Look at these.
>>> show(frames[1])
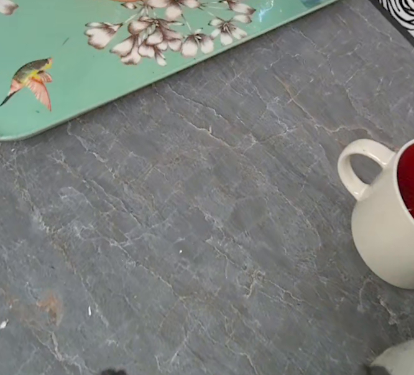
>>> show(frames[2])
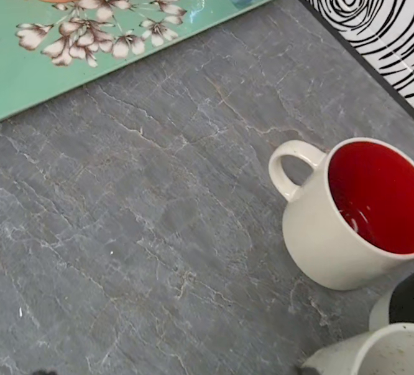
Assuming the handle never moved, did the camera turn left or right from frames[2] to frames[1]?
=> left
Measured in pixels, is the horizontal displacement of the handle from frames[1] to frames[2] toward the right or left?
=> left
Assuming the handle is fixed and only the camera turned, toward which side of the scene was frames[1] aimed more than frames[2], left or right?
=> left
